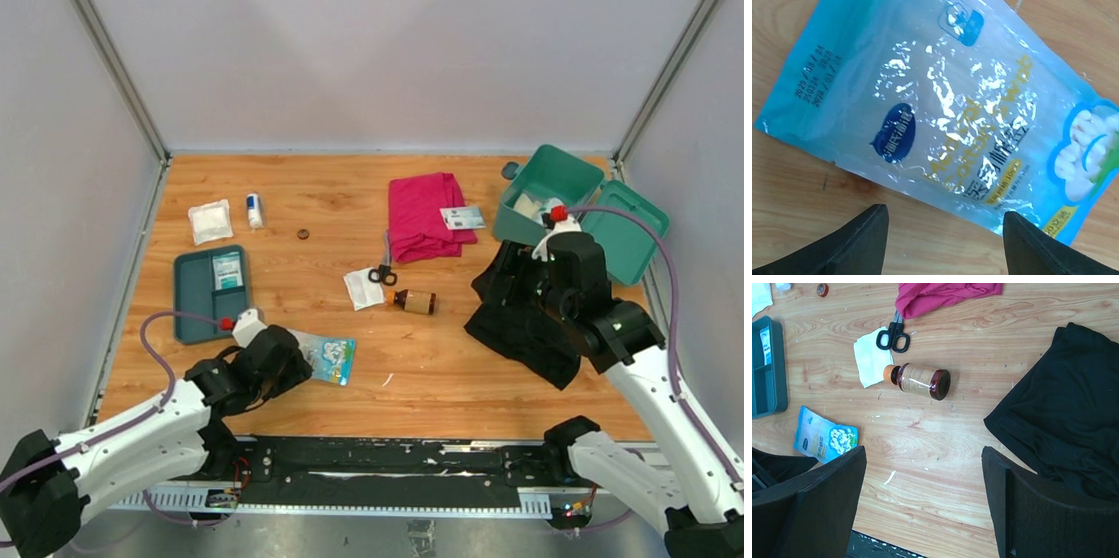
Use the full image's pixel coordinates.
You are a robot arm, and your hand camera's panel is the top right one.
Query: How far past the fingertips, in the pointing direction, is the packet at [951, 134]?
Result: About 0.021 m, forward only.
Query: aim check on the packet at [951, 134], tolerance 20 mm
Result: No
